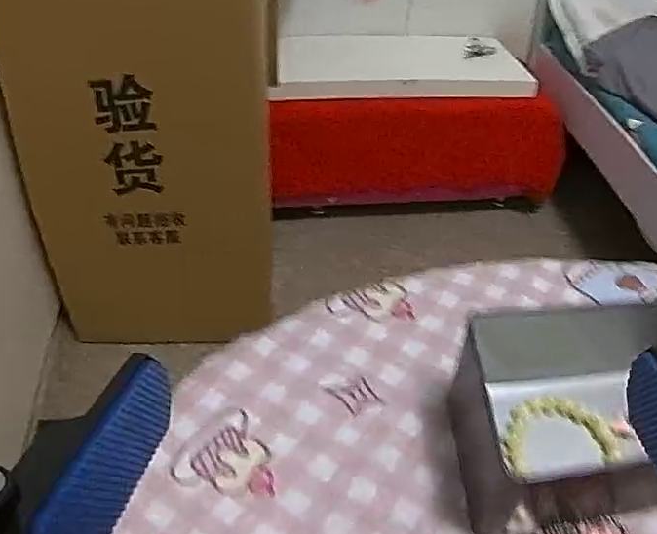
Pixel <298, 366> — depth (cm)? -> About 34.5 cm.
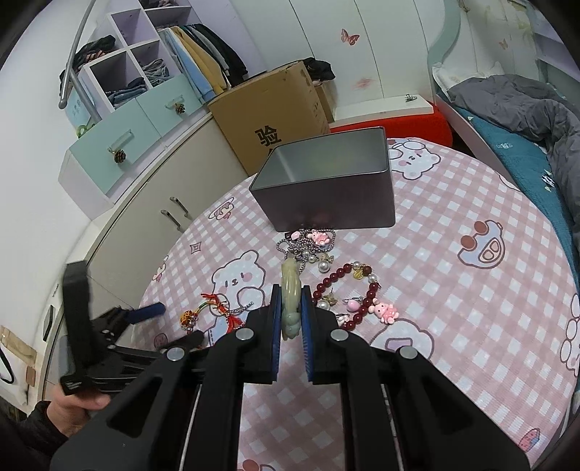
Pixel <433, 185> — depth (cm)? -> About 21.7 cm.
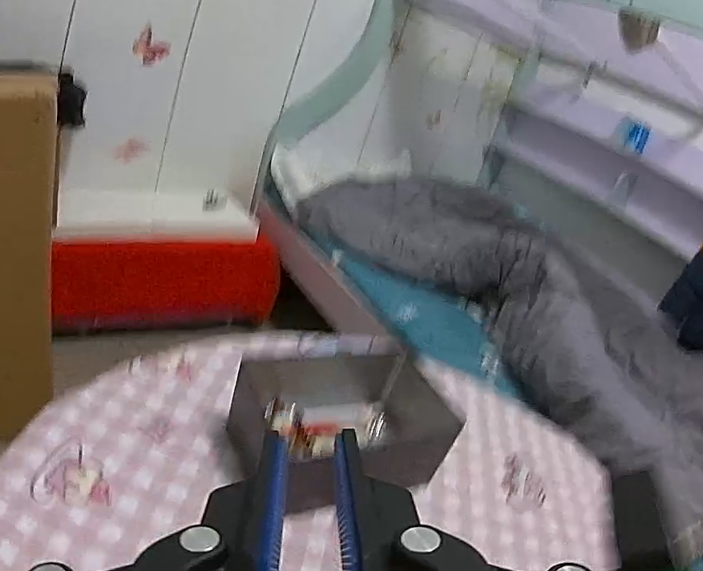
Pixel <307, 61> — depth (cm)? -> About 164.8 cm.
